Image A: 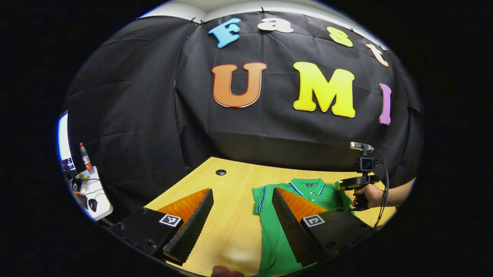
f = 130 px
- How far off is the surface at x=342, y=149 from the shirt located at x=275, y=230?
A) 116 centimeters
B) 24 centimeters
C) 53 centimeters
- C) 53 centimeters
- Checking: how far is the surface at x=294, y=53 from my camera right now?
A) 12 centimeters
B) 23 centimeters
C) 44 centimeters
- C) 44 centimeters
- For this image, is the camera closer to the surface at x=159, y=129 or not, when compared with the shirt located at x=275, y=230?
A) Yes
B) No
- B) No
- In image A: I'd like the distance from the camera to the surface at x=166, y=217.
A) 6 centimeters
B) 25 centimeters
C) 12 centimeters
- A) 6 centimeters
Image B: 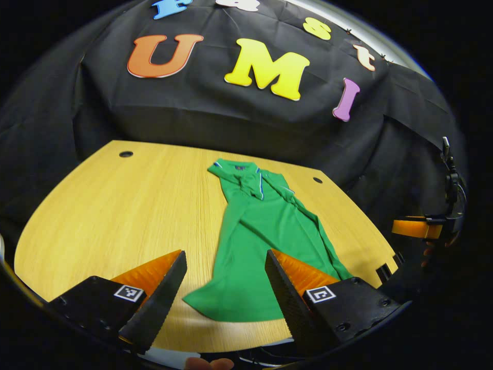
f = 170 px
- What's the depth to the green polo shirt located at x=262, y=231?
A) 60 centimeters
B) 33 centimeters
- B) 33 centimeters
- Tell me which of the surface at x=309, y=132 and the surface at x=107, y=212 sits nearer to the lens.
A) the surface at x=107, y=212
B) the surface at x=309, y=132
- A) the surface at x=107, y=212
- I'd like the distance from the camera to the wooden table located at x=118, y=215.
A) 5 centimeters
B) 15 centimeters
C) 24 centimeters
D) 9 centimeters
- C) 24 centimeters
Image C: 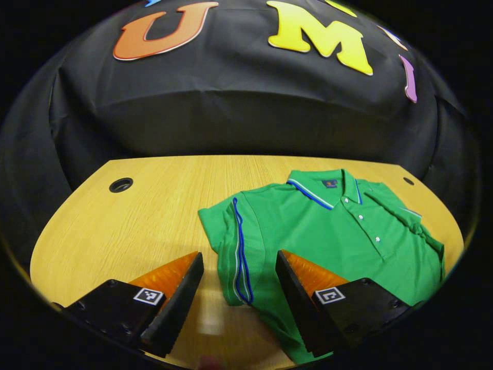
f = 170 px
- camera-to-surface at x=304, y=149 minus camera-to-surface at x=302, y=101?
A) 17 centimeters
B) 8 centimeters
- B) 8 centimeters
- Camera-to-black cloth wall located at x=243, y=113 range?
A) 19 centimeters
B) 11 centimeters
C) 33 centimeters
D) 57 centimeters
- C) 33 centimeters
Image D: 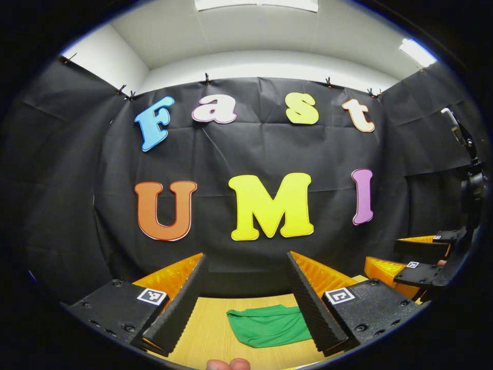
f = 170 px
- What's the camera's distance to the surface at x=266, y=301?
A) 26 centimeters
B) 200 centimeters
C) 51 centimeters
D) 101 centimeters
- C) 51 centimeters
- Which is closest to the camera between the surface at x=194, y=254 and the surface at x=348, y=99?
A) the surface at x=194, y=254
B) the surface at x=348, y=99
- A) the surface at x=194, y=254
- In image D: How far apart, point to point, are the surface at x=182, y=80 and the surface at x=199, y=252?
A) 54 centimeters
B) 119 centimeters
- B) 119 centimeters
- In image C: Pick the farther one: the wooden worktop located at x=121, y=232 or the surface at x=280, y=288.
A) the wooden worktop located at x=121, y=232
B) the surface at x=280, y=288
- A) the wooden worktop located at x=121, y=232
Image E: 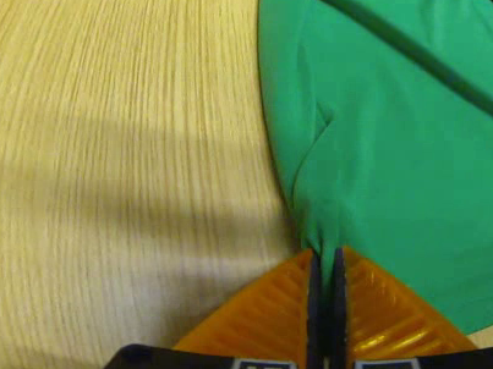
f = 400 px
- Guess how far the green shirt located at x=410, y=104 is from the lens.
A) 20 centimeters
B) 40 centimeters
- A) 20 centimeters
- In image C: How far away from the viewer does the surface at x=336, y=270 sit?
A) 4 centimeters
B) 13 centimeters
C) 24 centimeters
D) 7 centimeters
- B) 13 centimeters
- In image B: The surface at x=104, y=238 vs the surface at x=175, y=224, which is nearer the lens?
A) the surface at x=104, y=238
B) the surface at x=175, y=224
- A) the surface at x=104, y=238
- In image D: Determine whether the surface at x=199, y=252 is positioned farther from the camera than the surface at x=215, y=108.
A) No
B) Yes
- A) No
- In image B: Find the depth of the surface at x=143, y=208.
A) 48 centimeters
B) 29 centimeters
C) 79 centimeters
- B) 29 centimeters
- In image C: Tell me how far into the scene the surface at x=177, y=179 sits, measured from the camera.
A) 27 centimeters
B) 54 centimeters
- A) 27 centimeters
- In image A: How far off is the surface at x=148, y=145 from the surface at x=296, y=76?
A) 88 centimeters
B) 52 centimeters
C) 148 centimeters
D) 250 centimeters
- A) 88 centimeters
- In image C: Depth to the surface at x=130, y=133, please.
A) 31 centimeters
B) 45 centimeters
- A) 31 centimeters
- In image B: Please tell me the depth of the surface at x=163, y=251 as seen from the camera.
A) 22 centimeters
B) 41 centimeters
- A) 22 centimeters
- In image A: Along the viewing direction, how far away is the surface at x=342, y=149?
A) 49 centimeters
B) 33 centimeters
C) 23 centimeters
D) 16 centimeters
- A) 49 centimeters
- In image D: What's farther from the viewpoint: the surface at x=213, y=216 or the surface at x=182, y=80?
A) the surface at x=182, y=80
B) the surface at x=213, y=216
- A) the surface at x=182, y=80
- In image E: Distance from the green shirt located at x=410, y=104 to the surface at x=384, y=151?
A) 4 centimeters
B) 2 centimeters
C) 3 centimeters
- A) 4 centimeters
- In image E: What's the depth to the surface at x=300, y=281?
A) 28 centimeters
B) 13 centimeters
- B) 13 centimeters
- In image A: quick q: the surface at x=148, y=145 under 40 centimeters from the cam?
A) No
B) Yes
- A) No
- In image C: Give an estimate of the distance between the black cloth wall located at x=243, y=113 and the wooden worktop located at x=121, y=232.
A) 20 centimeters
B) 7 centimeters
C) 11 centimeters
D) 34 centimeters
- D) 34 centimeters
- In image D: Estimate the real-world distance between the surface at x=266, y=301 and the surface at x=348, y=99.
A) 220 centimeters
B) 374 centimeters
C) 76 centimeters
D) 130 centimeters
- D) 130 centimeters
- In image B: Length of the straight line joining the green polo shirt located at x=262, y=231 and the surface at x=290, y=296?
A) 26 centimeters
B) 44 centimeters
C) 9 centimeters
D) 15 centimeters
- A) 26 centimeters
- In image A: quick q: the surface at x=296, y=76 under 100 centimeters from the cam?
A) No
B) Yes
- B) Yes
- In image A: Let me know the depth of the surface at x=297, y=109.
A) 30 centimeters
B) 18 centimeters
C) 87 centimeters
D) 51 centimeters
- D) 51 centimeters
